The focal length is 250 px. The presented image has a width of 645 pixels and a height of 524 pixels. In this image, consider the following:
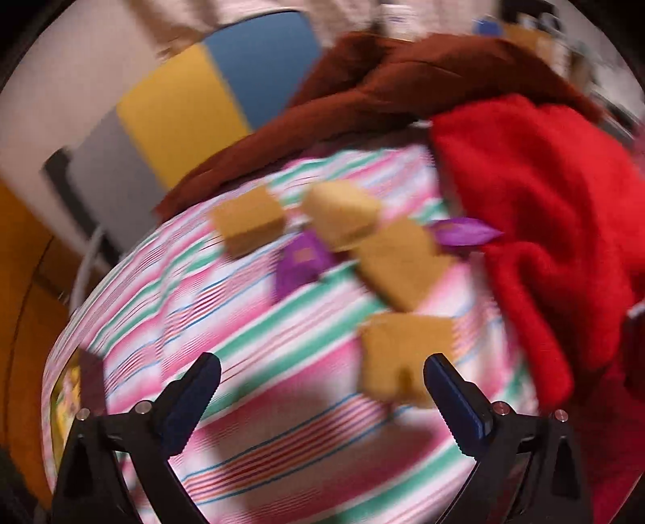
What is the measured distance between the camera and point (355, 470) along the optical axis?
0.413 feet

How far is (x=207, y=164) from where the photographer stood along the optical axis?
47.2 centimetres

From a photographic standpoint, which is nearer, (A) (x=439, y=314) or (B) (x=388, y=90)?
(A) (x=439, y=314)

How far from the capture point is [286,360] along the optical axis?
194 millimetres

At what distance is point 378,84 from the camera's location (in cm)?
25.4

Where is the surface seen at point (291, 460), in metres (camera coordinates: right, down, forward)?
(-0.023, 0.148, 0.141)

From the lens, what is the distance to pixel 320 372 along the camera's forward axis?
0.180 metres

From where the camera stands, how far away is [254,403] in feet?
0.579

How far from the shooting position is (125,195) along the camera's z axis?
73.0 cm

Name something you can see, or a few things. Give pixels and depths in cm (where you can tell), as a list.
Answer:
- purple packet (303, 262): 21.3 cm
- red fleece (545, 222)

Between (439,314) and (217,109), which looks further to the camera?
(217,109)

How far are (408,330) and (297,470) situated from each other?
0.438 feet

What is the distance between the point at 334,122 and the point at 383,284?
0.238 m

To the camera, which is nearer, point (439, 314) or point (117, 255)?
point (439, 314)

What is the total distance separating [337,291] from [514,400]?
17.6 cm

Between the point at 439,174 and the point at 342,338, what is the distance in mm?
222

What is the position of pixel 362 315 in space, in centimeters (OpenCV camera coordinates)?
(3.3, 4.4, 20.0)

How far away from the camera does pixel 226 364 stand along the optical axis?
204 millimetres
